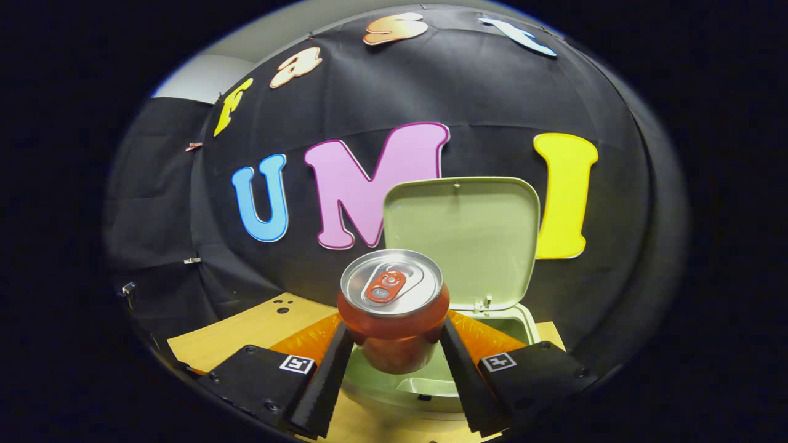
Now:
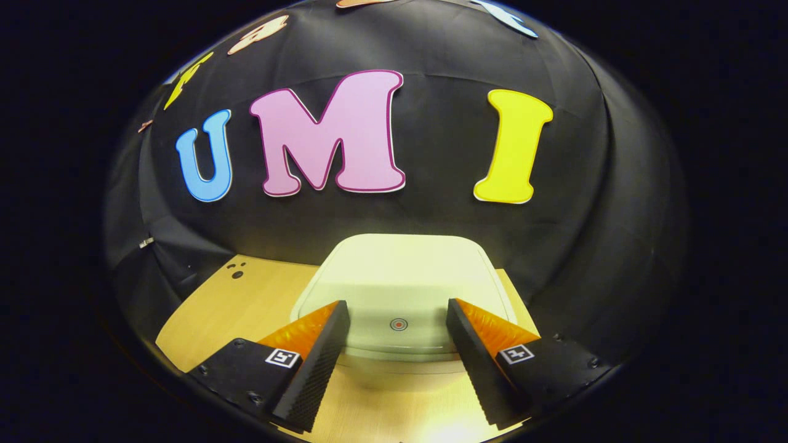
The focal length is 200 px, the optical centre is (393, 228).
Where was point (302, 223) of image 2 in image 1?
hidden
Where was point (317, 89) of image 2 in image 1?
[366, 139]
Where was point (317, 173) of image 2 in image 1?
[371, 231]
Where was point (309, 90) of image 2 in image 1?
[359, 141]
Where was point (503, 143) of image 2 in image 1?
[553, 194]
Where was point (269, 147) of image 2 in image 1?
[325, 200]
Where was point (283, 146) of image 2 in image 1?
[338, 201]
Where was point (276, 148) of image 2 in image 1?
[331, 202]
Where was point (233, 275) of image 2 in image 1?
[278, 310]
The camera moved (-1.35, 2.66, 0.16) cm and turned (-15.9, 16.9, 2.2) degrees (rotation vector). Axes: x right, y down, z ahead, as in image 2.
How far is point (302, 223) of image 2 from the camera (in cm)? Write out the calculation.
In image 1: hidden, so can't triangulate
Depth by eye: about 49.9 cm
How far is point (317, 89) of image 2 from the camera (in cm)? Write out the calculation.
In image 1: (366, 139)
Lens distortion: too large to triangulate
Depth by eye: about 28.2 cm
